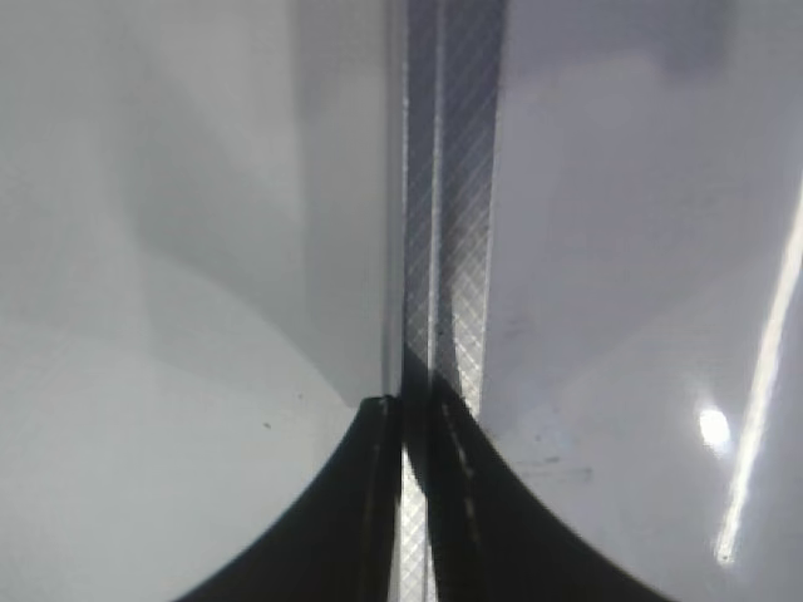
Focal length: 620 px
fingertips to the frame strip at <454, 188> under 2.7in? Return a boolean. True
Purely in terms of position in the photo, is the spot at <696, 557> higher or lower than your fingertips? Lower
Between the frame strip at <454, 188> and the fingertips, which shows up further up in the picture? The frame strip at <454, 188>
